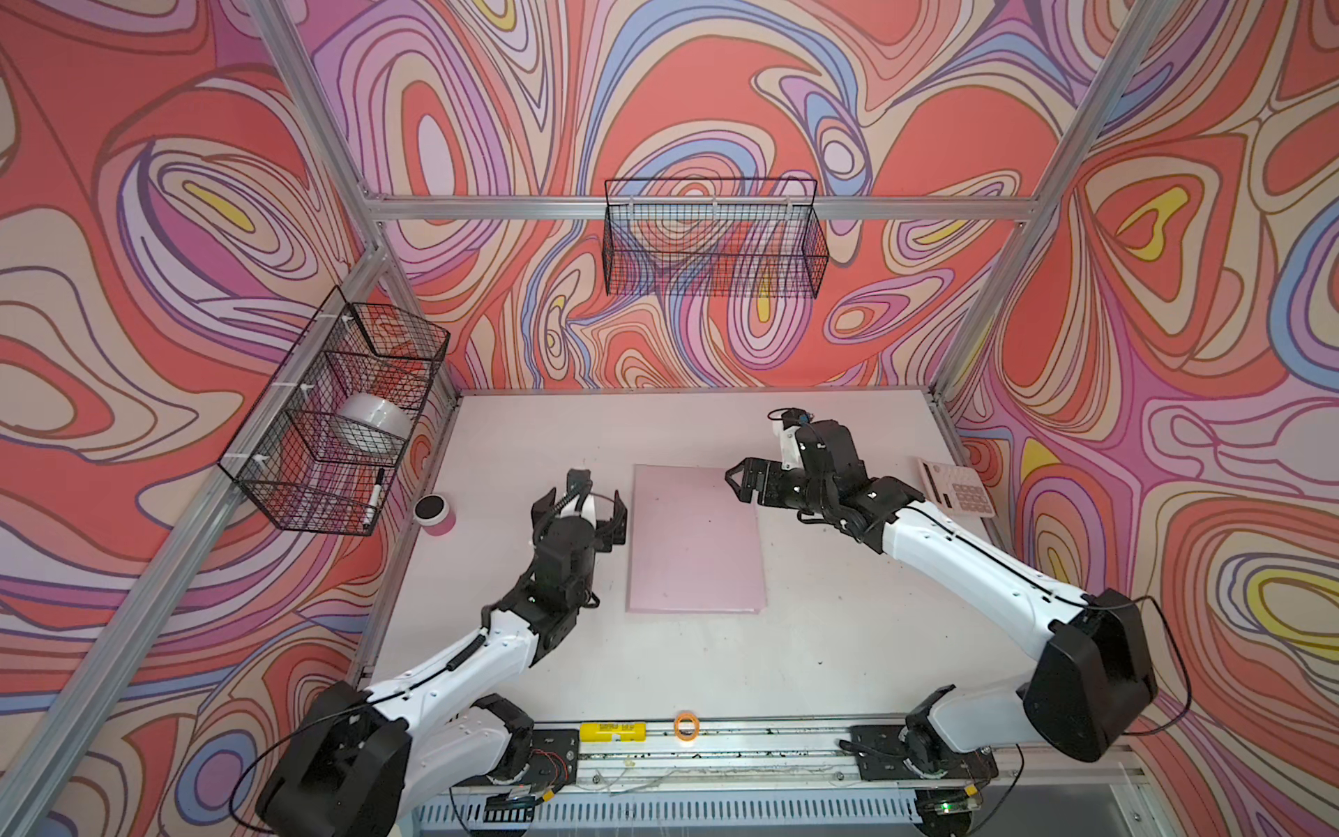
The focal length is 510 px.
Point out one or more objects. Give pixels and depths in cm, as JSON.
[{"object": "white tape roll", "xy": [365, 408], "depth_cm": 76.5}, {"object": "orange ring", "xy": [684, 715], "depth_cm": 77.9}, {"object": "pink tape roll", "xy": [431, 510], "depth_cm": 95.6}]
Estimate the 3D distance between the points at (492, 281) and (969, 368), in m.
1.08
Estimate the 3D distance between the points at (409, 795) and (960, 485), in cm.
103.9
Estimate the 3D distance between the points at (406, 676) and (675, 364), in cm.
89.3
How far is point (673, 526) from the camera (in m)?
0.98
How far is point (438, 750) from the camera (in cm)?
53.4
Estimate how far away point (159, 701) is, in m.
0.55
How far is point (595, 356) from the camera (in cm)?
120.0
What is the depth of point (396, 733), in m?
0.42
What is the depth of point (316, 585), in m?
0.80
